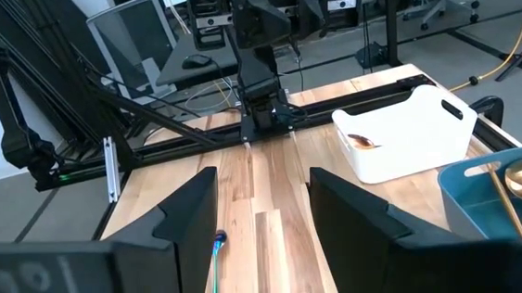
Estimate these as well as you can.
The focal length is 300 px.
Q1. Up or down, going by the wrist camera, to point the end effector at the teal bin at pixel (480, 215)?
A1. To face the teal bin at pixel (480, 215) head-on, the arm should shift in its camera frame down.

Q2. Should you shift left or right to be lined up with the teal bin at pixel (480, 215)?
A2. Measured against the claw, the teal bin at pixel (480, 215) lies right.

Q3. How far ahead along the tool axis is the white bin at pixel (421, 136) from the TCP? A rough figure will do.
A3. Counting only the direction the gripper points, the white bin at pixel (421, 136) is ahead of the jaw tips by 0.33 metres.

Q4. left or right to line up w/ the white bin at pixel (421, 136)?
A4. Relative to my fingers, the white bin at pixel (421, 136) is on my right.

